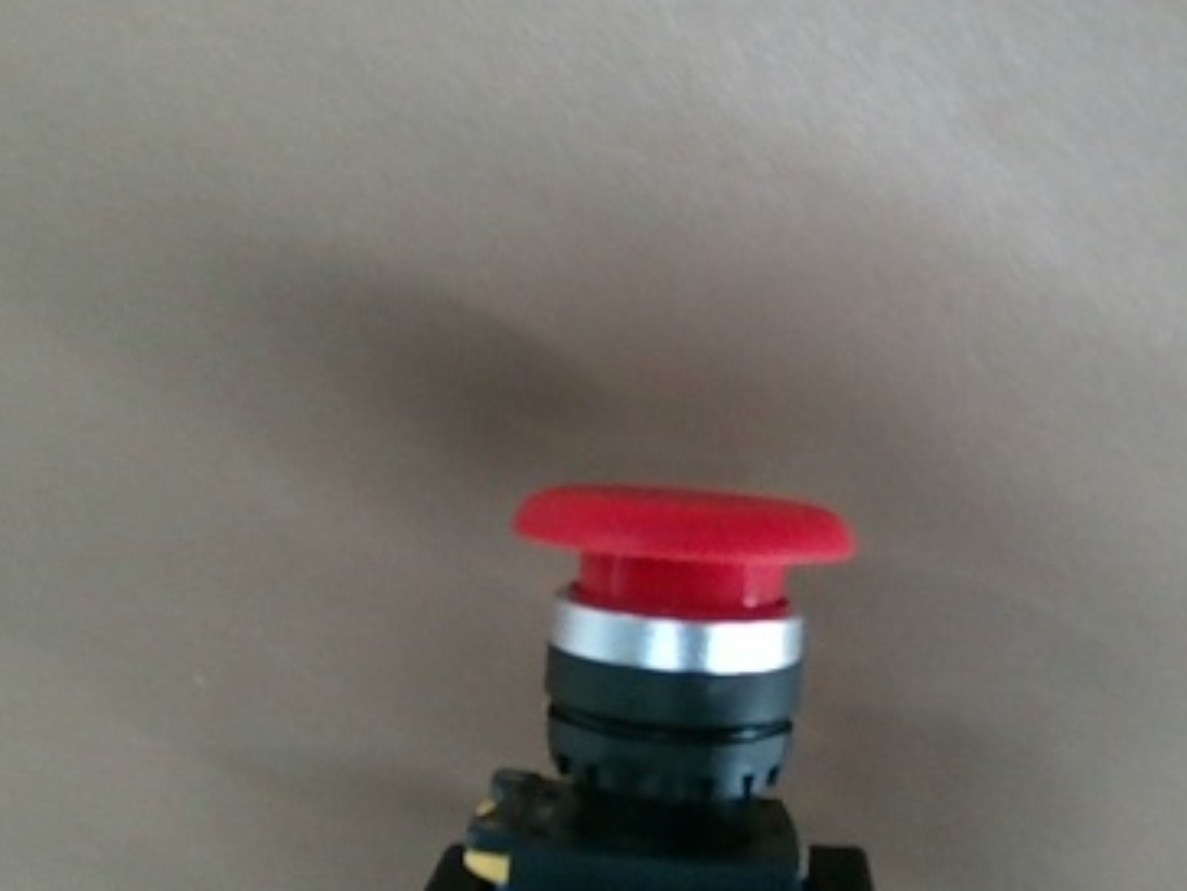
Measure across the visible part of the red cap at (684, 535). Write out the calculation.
Physical size: about 1.4 cm
Edges: (679, 614), (687, 490)
Size in the image = sqrt((687 - 679)^2 + (614 - 490)^2) = 124 px
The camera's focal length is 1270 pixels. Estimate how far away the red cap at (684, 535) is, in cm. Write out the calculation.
Distance = focal length * physical size / size in the image = 1270 * 1.4 / 124 = 14.3 cm
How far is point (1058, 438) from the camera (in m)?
0.18
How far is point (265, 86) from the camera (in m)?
0.17
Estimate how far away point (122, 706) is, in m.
0.19
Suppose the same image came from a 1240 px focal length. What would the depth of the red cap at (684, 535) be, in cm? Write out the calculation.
Distance = focal length * physical size / size in the image = 1240 * 1.4 / 124 = 14.0 cm
